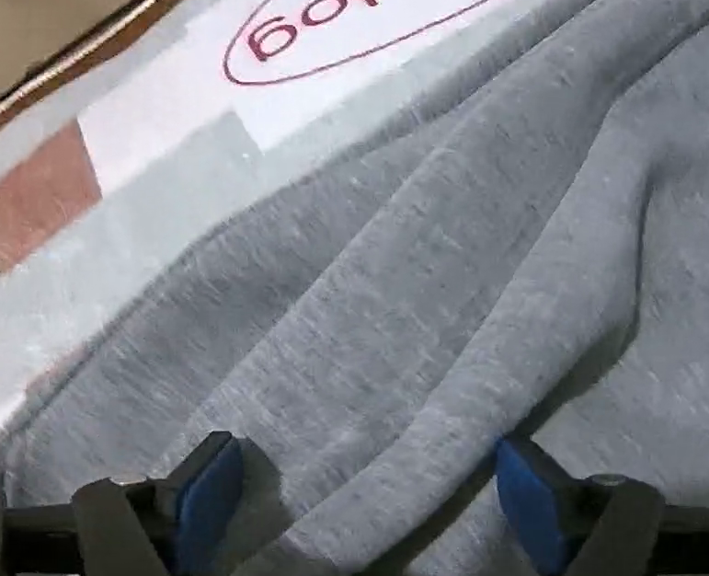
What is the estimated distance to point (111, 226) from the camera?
0.979 ft

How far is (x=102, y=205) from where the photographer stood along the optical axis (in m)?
0.31

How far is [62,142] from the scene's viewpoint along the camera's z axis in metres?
0.33

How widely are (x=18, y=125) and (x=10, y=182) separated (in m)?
0.04

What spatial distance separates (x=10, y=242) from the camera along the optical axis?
315mm

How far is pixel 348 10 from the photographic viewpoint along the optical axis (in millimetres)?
313

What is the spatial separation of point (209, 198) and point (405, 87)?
0.10 m

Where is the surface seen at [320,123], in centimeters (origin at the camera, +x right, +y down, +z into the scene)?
(-1.5, -7.0, 28.8)

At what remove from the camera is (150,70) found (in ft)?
1.10

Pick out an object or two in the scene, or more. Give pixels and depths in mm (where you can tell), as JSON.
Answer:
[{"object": "grey cloth", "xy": [380, 455]}, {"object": "checked blanket", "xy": [133, 199], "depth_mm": 301}]

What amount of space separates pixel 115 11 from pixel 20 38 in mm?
59

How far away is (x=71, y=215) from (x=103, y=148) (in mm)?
38

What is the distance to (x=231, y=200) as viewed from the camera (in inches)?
11.17

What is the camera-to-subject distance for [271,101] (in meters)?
0.30

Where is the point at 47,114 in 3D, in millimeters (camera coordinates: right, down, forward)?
(-171, -97, 347)
